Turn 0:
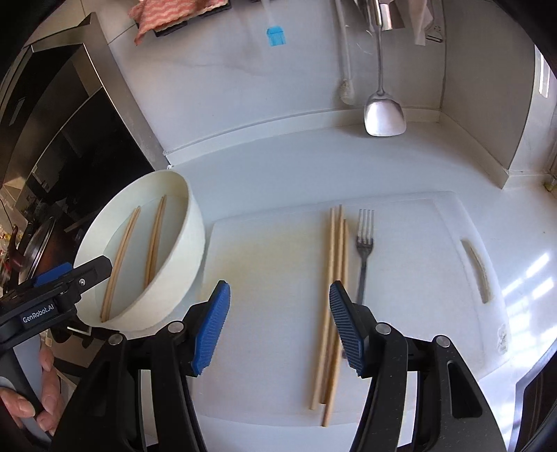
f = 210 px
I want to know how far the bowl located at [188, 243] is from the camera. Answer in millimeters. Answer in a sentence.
The bowl located at [188, 243] appears at a camera distance of 242 mm.
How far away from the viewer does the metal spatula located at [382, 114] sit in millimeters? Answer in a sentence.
The camera sees the metal spatula located at [382, 114] at a depth of 341 mm.
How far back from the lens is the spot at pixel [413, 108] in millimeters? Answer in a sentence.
In this image, the depth of the spot at pixel [413, 108] is roughly 383 mm.
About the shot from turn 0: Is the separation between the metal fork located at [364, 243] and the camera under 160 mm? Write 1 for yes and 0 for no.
0
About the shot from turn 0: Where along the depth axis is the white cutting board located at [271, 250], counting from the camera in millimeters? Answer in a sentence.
From where the picture was taken, the white cutting board located at [271, 250] is about 268 mm away.
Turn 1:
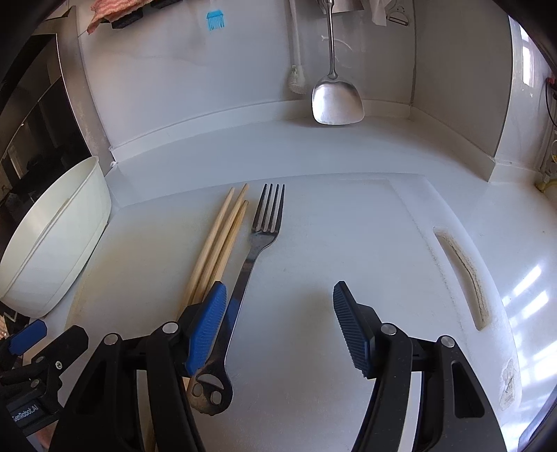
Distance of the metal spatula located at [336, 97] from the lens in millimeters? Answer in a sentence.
The metal spatula located at [336, 97] lies at roughly 302 mm from the camera.
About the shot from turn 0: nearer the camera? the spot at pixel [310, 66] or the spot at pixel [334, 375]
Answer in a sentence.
Of the spot at pixel [334, 375] and the spot at pixel [310, 66], the one nearer the lens is the spot at pixel [334, 375].
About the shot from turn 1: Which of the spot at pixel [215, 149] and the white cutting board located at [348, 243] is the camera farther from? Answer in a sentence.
Ranking the spot at pixel [215, 149] and the white cutting board located at [348, 243] by depth, the farther comes out as the spot at pixel [215, 149].
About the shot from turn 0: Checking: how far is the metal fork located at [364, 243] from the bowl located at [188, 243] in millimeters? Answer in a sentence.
The distance of the metal fork located at [364, 243] from the bowl located at [188, 243] is about 211 mm.
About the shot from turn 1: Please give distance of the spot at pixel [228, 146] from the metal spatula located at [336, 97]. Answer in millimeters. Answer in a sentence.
Measured in 3D, the distance from the spot at pixel [228, 146] to the metal spatula located at [336, 97] is 205 mm.
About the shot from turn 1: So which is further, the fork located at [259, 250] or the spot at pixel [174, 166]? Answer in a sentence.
Of the fork located at [259, 250] and the spot at pixel [174, 166], the one farther from the camera is the spot at pixel [174, 166].
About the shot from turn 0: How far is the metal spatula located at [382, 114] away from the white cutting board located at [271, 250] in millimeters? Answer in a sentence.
The estimated distance from the white cutting board located at [271, 250] to the metal spatula located at [382, 114] is 347 mm.
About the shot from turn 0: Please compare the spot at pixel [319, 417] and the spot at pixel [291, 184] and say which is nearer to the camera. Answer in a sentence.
The spot at pixel [319, 417] and the spot at pixel [291, 184] differ in depth, and the closer of them is the spot at pixel [319, 417].
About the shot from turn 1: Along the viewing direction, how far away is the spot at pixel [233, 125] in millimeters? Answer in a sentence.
The spot at pixel [233, 125] appears at a camera distance of 395 mm.
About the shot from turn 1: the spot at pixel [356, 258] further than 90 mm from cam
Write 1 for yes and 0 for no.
1
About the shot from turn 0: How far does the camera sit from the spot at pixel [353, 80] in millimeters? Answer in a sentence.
Measured from the camera, the spot at pixel [353, 80] is 351 mm away.
